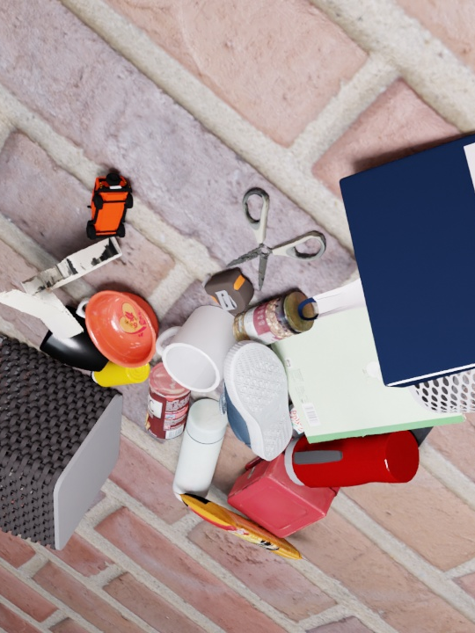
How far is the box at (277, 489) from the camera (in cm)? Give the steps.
Edge pixels: (228, 502), (295, 442)
True size ≈ 14.7 cm
Apparent size = √((295 − 228)² + (502 − 442)²) = 90 px
Focal length ≈ 810 px
Distance = focal length × true size / apparent size = 810 × 14.7 / 90 = 132.3 cm
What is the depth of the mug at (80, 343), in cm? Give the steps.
Edge pixels: (50, 331), (98, 371)
True size ≈ 10.0 cm
Apparent size = √((98 − 50)² + (371 − 331)²) = 62 px
Distance = focal length × true size / apparent size = 810 × 10.0 / 62 = 130.6 cm
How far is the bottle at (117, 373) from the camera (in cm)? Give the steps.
Edge pixels: (91, 374), (149, 374)
True size ≈ 9.3 cm
Apparent size = 149 − 91 = 58 px
Distance = focal length × true size / apparent size = 810 × 9.3 / 58 = 129.9 cm
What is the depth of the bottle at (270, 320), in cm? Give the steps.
Edge pixels: (234, 335), (314, 303)
True size ≈ 11.8 cm
Apparent size = √((314 − 234)² + (335 − 303)²) = 86 px
Distance = focal length × true size / apparent size = 810 × 11.8 / 86 = 111.1 cm
